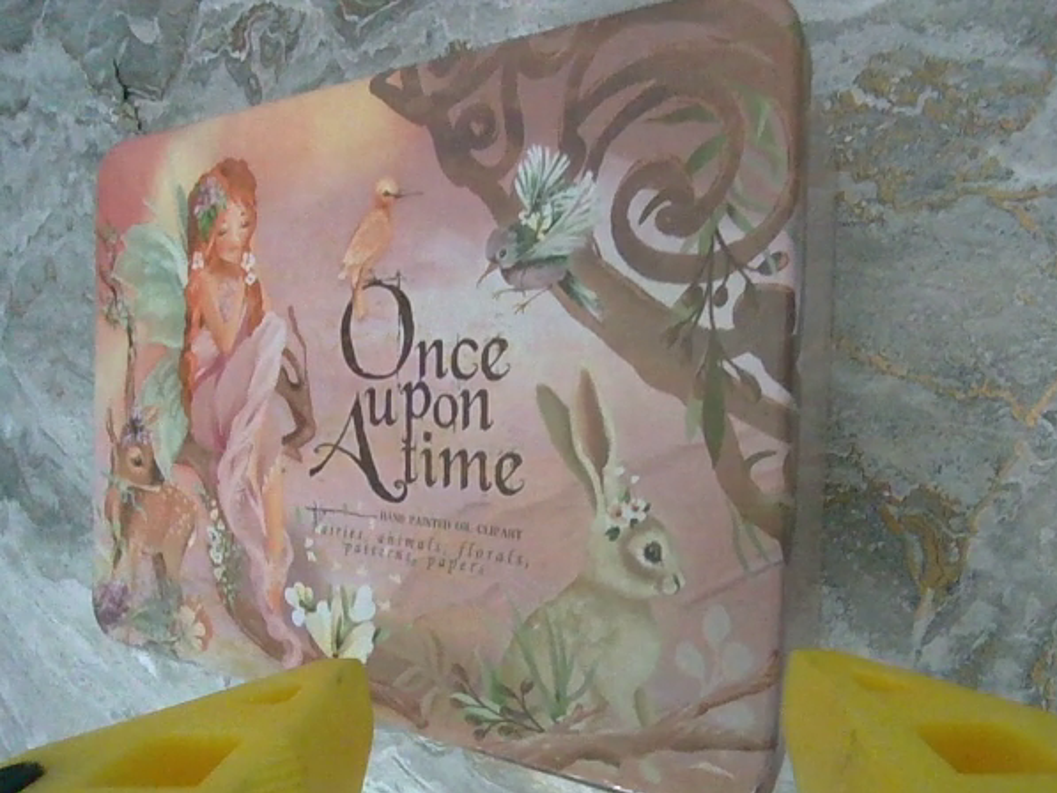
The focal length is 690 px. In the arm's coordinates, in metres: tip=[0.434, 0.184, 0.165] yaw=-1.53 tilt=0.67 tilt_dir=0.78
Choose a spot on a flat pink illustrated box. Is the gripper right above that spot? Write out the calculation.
Flat pink illustrated box: pixel (480, 388)
Where the gripper would land: (710, 596)
Error right in the picture ≈ -0.056 m
Error up in the picture ≈ 0.048 m
Picture right, in the arm's axes = (cos(yaw), sin(yaw)) = (cos(-1.53), sin(-1.53)) = (0.041, -0.999)
Picture up, in the arm's axes = (-sin(yaw), cos(yaw)) = (0.999, 0.041)
Move = error right × picture right + error up × picture up = -0.056 × (0.041, -0.999) + 0.048 × (0.999, 0.041) = (0.046, 0.058) m
New position = tip + move = (0.434, 0.184) + (0.046, 0.058) = (0.480, 0.242) m
Length of the move = √(0.046² + 0.058²) = 0.074 m
Lined up (within 0.02 m)? 0.074 ≥ 0.02, so no
